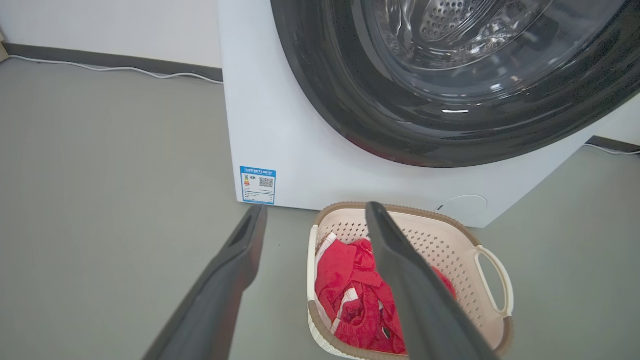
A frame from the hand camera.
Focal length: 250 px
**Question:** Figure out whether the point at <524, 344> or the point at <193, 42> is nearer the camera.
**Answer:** the point at <524, 344>

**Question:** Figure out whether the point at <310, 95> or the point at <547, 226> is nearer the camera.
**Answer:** the point at <310, 95>

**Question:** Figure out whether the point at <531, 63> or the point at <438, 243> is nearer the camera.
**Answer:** the point at <531, 63>

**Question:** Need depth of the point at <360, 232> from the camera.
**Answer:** around 18.8 inches

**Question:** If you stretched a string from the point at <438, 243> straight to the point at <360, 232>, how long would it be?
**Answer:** around 5.9 inches

